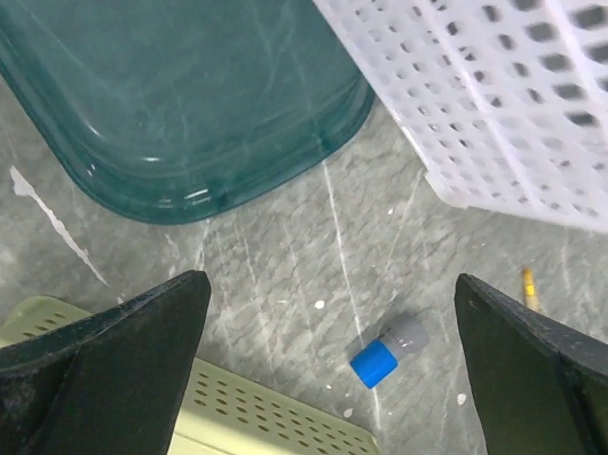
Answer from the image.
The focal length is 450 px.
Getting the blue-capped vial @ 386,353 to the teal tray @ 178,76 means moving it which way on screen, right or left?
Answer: Left.
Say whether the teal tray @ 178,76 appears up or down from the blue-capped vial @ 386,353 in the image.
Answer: Up.
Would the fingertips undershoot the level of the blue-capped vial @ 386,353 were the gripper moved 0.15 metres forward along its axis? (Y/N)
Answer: N.
